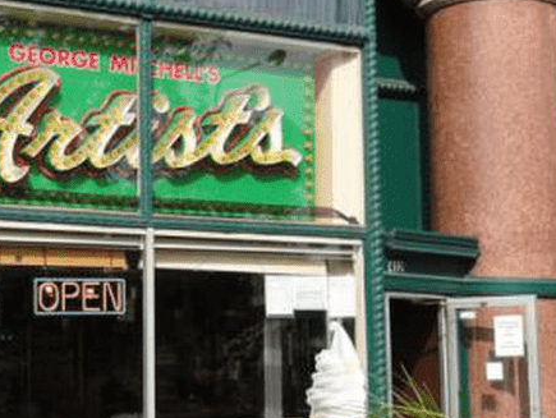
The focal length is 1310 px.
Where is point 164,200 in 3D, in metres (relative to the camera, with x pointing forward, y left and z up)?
(9.34, 0.81, 0.06)

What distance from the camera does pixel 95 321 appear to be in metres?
8.91

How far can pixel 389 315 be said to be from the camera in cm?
1076

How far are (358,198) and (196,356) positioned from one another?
1.85 m

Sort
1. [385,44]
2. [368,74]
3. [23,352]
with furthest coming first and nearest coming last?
[385,44] → [368,74] → [23,352]

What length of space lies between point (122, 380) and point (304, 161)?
7.45ft

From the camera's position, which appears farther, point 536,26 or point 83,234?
point 536,26

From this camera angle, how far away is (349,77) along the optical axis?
10277 mm

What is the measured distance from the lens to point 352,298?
996 centimetres

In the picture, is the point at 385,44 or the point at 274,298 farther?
the point at 385,44

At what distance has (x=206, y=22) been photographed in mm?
9632

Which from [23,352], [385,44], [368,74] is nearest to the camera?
[23,352]

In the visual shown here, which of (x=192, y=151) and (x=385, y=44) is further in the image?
(x=385, y=44)

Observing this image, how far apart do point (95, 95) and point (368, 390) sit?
9.82ft

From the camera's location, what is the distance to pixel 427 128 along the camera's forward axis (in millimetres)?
12207

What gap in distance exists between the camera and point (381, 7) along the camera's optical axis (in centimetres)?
1235

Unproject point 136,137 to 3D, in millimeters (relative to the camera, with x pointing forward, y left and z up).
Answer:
(9277, 1005, 507)

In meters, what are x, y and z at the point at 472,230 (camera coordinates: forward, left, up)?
(11.18, -1.67, -0.19)

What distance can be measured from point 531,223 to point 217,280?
3.08 metres

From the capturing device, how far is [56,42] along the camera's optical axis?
29.9 feet

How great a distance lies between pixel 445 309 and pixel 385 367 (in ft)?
4.09

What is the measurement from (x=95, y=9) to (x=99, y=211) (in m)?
1.43

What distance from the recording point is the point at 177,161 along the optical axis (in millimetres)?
9452
